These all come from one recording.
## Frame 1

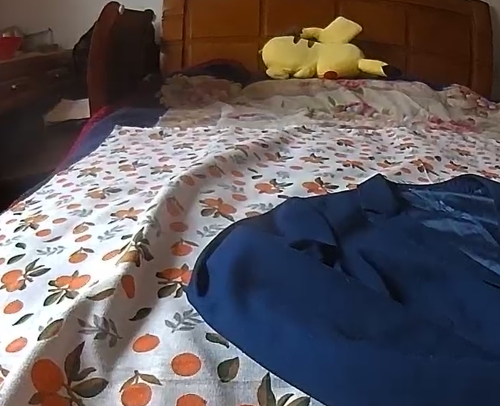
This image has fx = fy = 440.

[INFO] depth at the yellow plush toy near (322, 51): 1.7 metres.
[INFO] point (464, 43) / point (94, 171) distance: 1.8 metres.
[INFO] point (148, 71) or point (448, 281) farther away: Point (148, 71).
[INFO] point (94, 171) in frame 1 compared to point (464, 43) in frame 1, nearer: Point (94, 171) in frame 1.
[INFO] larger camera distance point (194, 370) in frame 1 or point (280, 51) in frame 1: Point (280, 51) in frame 1.
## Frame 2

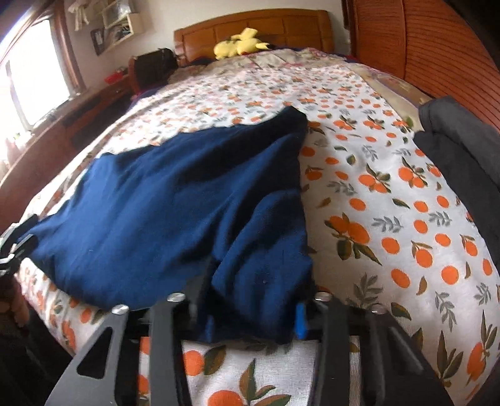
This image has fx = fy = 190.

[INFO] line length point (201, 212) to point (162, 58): 1.8 metres.
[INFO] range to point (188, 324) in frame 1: 0.3 metres.
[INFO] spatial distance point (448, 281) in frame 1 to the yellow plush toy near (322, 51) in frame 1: 1.5 metres.
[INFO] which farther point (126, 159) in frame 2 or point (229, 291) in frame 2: Point (126, 159) in frame 2.
